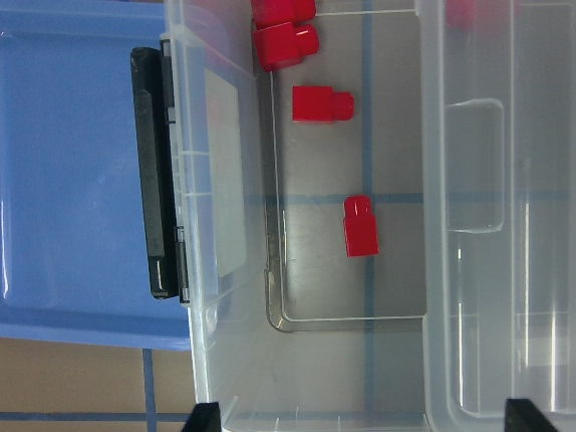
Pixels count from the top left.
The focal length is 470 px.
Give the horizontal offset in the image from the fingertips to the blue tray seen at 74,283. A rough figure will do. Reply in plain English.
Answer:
28 centimeters to the left to line up with the blue tray.
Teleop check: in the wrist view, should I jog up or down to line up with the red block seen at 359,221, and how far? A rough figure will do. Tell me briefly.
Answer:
You need 5 centimeters up.
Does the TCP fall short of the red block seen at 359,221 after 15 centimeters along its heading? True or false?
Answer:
True.
